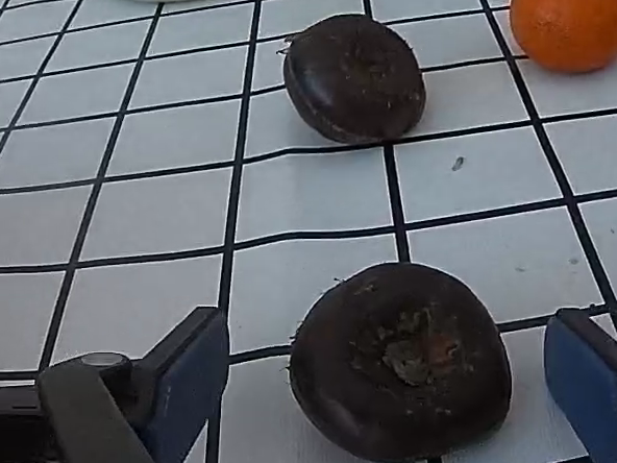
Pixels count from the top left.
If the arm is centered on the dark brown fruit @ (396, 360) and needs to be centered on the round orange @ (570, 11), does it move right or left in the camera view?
right

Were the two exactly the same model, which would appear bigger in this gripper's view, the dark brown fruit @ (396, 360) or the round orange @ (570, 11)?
the dark brown fruit

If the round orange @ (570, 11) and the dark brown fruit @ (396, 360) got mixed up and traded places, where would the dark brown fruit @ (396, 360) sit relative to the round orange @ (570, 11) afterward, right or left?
right

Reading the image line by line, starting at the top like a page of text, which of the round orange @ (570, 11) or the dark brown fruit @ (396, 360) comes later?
the dark brown fruit

